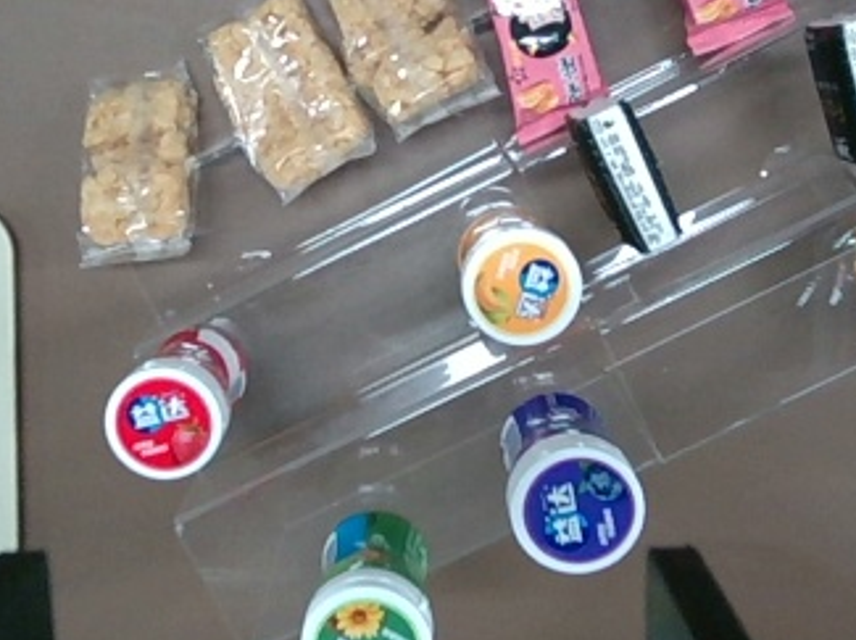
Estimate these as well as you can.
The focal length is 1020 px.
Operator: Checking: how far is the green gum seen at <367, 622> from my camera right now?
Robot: 41.7 centimeters.
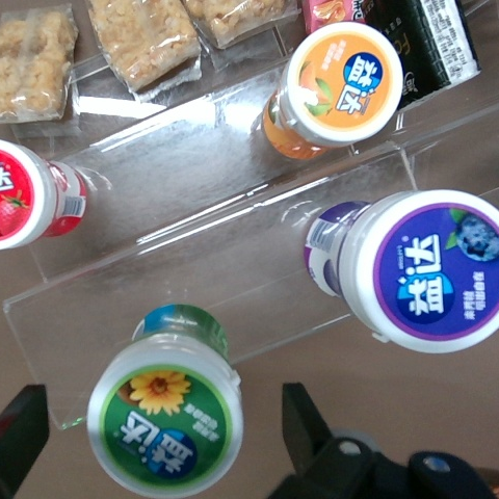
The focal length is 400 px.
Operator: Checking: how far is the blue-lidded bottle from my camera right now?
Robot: 12.9 centimeters.
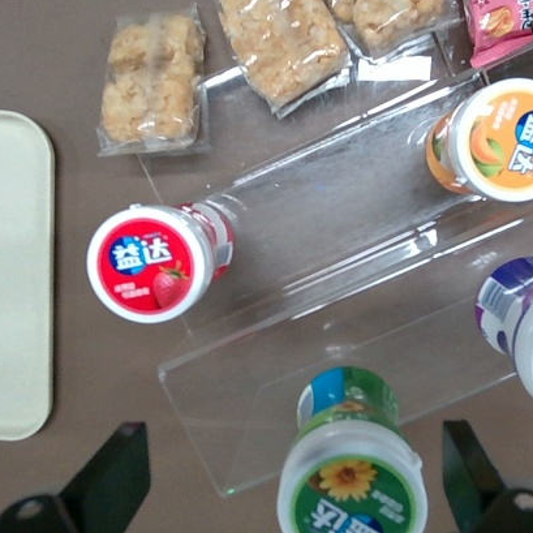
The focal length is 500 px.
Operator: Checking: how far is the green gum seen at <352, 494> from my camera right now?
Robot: 17.8 centimeters.
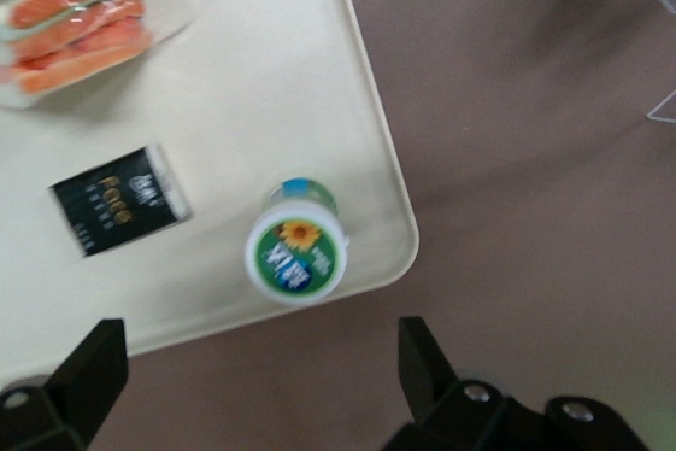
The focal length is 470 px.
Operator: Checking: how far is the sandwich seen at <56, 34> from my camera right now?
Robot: 23.2 centimeters.
